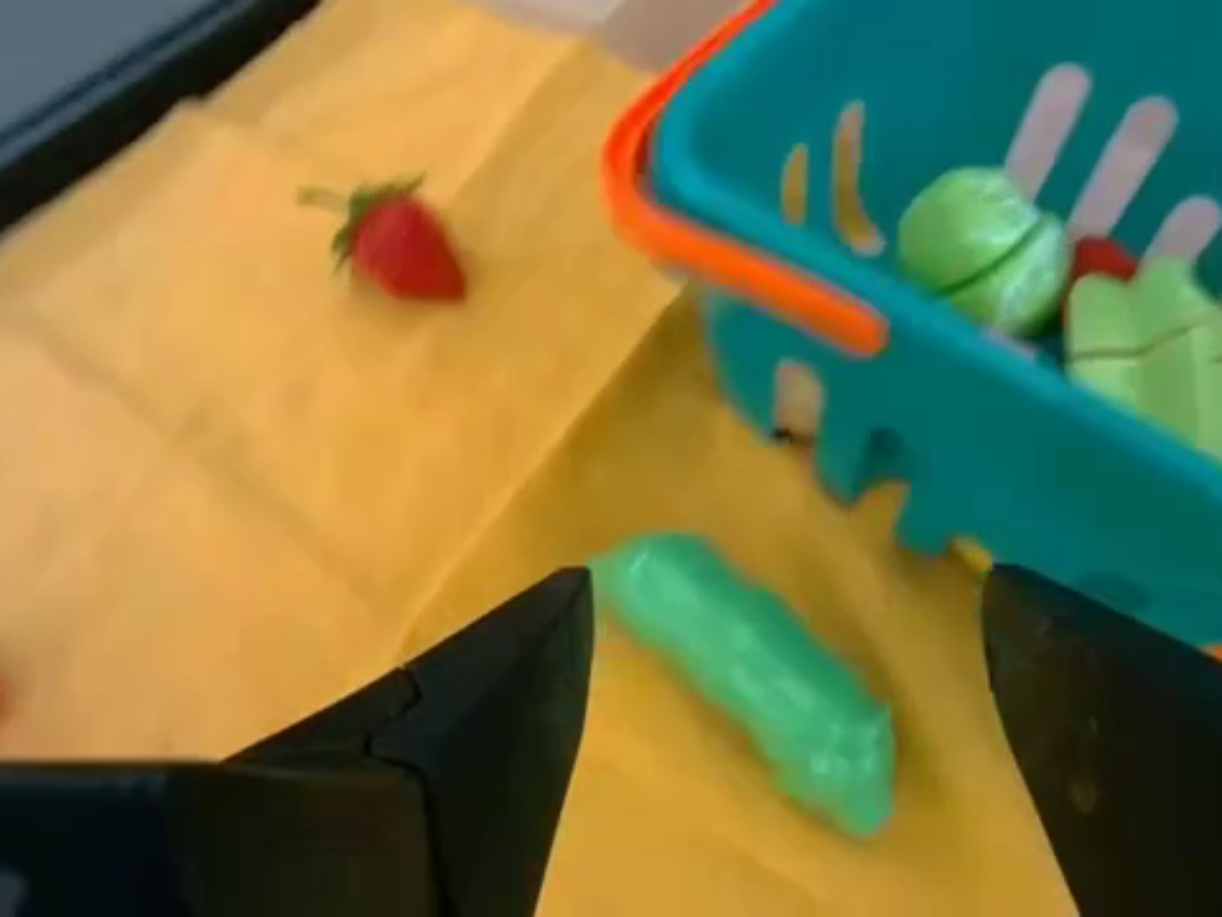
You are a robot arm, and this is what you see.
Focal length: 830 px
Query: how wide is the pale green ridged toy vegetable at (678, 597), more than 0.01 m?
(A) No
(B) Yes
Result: B
